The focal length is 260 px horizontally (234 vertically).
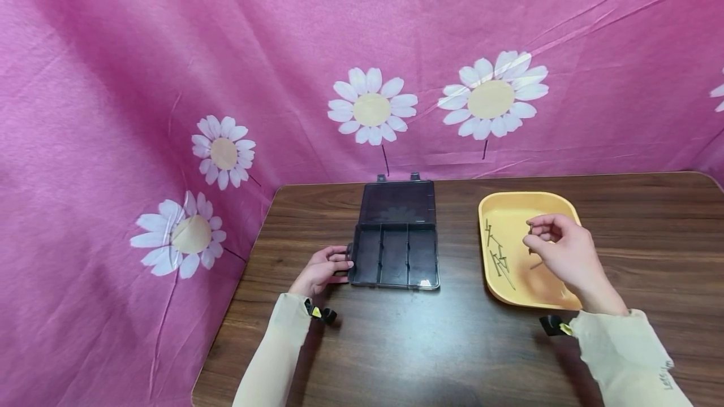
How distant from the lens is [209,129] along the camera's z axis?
0.552m

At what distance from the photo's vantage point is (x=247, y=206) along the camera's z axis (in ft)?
2.253

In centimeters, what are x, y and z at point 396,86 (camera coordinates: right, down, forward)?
(7.7, -24.9, 49.6)

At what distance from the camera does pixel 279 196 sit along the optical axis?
0.785 m

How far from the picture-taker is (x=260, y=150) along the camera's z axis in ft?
2.217

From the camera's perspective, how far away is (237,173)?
2.094ft

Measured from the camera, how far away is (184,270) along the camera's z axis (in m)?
0.469

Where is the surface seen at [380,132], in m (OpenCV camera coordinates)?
(0.055, -0.179, 0.590)

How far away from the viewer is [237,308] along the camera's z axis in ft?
1.958

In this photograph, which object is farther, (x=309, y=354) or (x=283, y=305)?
(x=309, y=354)

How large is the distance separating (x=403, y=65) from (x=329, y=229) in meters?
0.431

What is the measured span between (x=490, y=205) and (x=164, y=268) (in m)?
0.624

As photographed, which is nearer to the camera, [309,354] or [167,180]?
[167,180]

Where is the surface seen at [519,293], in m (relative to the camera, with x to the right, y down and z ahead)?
(0.298, 0.181, 0.475)

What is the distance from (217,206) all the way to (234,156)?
0.148 meters

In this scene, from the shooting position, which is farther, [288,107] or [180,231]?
[288,107]

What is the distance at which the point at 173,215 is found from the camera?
0.431 meters

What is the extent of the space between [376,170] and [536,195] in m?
0.360

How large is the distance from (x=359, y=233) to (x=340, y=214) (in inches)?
3.80

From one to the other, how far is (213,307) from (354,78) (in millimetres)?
587

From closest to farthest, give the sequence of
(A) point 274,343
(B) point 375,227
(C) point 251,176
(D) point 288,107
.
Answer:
(A) point 274,343
(D) point 288,107
(B) point 375,227
(C) point 251,176

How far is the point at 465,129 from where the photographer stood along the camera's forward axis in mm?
562

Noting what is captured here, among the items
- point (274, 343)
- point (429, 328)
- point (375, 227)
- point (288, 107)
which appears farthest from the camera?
point (375, 227)
